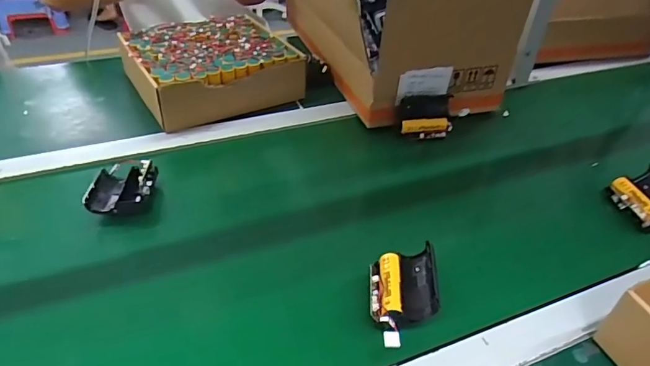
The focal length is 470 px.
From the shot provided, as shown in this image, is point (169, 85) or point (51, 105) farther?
point (51, 105)

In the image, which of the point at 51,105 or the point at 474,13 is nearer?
the point at 474,13

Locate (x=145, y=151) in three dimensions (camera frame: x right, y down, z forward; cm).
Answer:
(-25.4, -4.5, 65.9)

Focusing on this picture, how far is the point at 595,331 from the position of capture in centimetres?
43.1

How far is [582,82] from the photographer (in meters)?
1.120

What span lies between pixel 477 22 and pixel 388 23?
14.4 cm

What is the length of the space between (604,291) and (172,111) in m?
0.576

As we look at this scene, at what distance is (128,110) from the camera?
36.14 inches

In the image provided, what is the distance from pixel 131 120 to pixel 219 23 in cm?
27.1

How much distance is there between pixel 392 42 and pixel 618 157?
0.846 metres

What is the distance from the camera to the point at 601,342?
423mm

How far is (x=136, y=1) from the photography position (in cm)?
104.1

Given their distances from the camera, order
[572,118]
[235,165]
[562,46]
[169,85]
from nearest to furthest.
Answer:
[169,85]
[235,165]
[562,46]
[572,118]

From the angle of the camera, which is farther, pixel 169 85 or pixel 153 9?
pixel 153 9

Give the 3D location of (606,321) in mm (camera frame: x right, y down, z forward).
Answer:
(249, 122, 412)

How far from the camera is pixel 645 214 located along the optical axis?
0.559m

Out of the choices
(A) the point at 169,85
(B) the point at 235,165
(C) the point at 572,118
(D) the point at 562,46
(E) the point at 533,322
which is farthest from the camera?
(C) the point at 572,118

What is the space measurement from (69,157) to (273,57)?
328mm

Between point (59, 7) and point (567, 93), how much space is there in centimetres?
116.0

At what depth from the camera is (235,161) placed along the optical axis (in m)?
0.845

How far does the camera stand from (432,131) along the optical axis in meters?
0.702

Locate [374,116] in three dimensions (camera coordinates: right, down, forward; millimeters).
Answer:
(75, -100, 698)

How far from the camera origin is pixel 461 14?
0.658 meters
